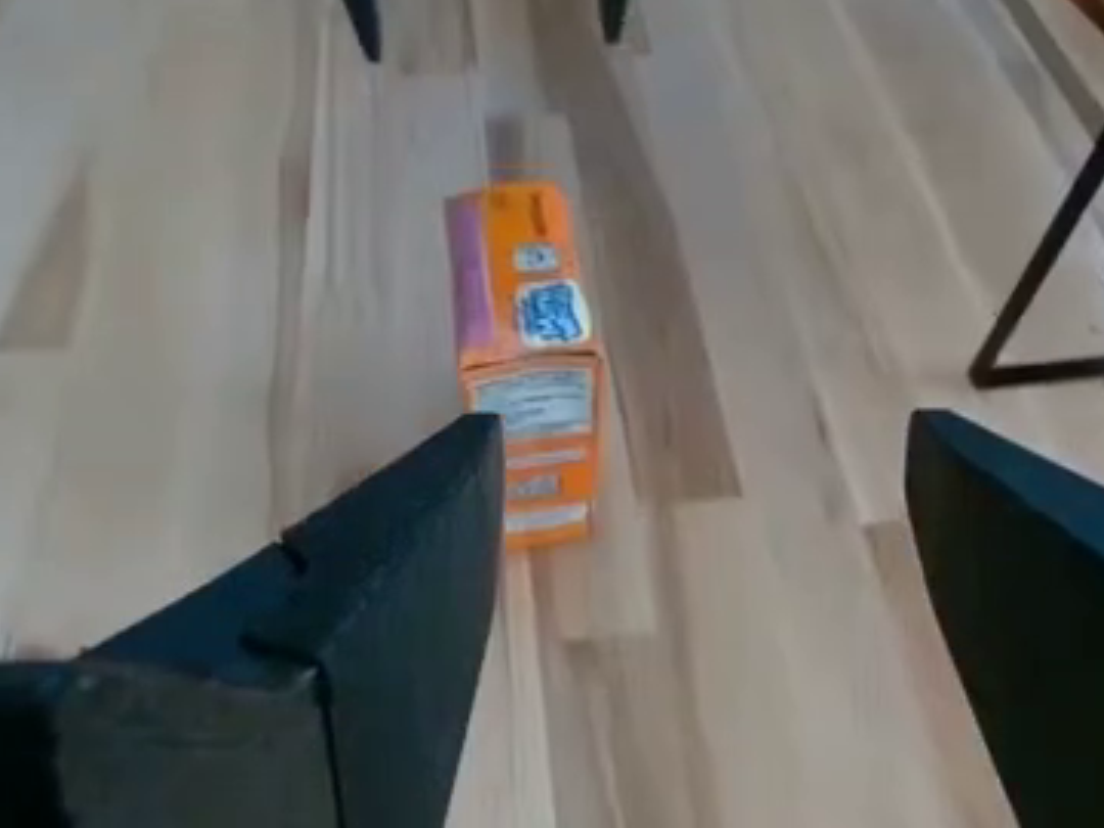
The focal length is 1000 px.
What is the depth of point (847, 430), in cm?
42.6
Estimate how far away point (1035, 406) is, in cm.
44.3
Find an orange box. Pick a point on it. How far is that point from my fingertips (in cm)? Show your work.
Where the fingertips would meet: at (721, 450), depth ≈ 10.9 cm
Orange box: at (525, 335), depth ≈ 28.9 cm
Forward = object depth - fingertip depth = 28.9 - 10.9 = 18.0 cm
Right of the fingertips ≈ -3.9 cm
Down from the fingertips ≈ -0.3 cm
Total distance = sqrt(forward^2 + right^2 + down^2) = sqrt(18.0^2 + (-3.9)^2 + (-0.3)^2) = 18.4 cm
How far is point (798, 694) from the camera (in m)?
0.35
